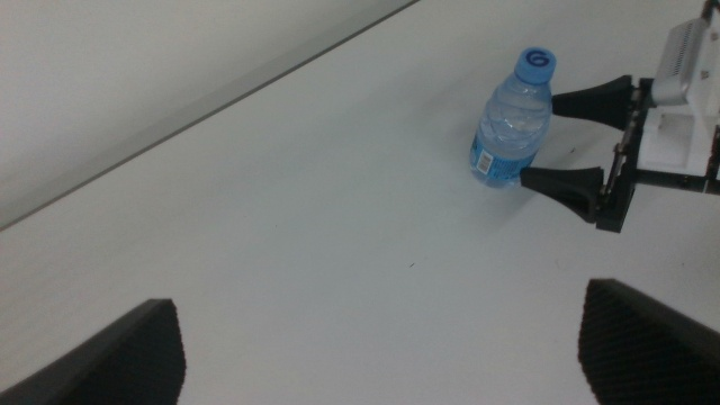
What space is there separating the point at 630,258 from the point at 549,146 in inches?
5.76

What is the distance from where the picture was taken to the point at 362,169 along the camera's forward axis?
57.4 centimetres

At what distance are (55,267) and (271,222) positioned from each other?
0.223 metres

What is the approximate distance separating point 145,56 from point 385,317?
1.289ft

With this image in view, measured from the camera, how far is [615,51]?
63.6 centimetres

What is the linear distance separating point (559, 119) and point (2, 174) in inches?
24.69

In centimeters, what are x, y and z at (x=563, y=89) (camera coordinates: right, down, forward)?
(23.7, -13.8, 61.2)

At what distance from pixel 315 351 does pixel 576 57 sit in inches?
18.55

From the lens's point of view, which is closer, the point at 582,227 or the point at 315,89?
the point at 582,227

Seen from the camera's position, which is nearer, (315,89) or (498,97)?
(498,97)

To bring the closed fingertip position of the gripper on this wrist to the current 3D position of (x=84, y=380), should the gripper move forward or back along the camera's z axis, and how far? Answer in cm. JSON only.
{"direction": "back", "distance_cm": 3.6}

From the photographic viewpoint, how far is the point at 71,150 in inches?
23.55

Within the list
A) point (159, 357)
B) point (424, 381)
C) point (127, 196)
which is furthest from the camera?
point (127, 196)

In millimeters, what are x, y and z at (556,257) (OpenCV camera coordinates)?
(191, 52, 512)

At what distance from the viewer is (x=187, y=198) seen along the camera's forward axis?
0.562m

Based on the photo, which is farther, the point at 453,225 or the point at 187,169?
the point at 187,169

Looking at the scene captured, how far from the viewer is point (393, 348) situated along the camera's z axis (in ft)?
1.552

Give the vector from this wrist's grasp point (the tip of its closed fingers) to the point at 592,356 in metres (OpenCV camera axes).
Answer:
(0.047, 0.005, -0.004)

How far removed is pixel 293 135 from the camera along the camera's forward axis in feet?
1.976

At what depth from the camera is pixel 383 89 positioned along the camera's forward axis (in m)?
0.628

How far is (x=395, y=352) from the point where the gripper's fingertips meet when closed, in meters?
0.369

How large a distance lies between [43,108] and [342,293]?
0.373 m

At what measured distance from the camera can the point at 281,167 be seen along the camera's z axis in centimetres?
58.1

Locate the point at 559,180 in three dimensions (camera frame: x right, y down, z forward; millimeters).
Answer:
(163, -21, 429)

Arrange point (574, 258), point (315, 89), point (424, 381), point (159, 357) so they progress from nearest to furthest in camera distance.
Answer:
point (159, 357), point (424, 381), point (574, 258), point (315, 89)

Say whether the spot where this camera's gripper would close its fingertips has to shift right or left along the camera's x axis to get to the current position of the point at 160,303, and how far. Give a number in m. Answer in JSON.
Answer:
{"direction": "left", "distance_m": 0.049}

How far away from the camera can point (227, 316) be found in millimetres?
493
